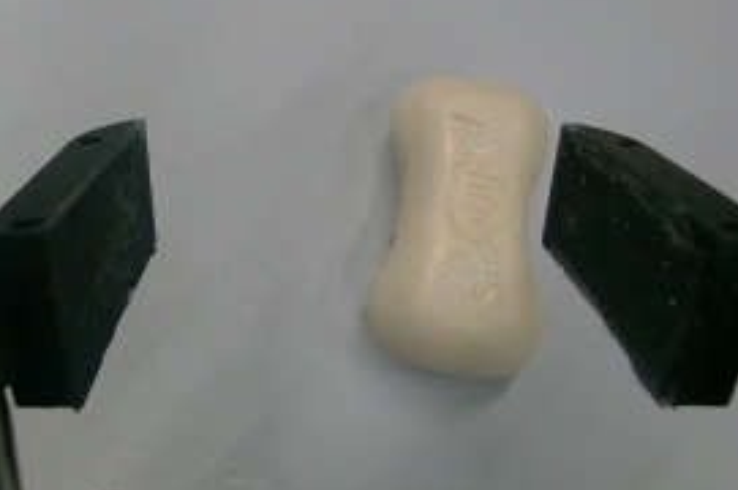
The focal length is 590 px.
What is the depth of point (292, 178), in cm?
20.3
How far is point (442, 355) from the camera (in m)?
0.16
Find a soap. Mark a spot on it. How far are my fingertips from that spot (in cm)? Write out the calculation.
Where the fingertips would meet: pixel (339, 148), depth ≈ 10.8 cm
Soap: pixel (458, 230), depth ≈ 16.8 cm
Ahead = object depth − fingertip depth = 16.8 − 10.8 = 6.0 cm
Right of the fingertips ≈ 3.6 cm
Down from the fingertips ≈ 2.0 cm
Total distance = √(ahead² + right² + down²) = √(6.0² + 3.6² + 2.0²) = 7.3 cm
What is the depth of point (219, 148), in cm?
20.6
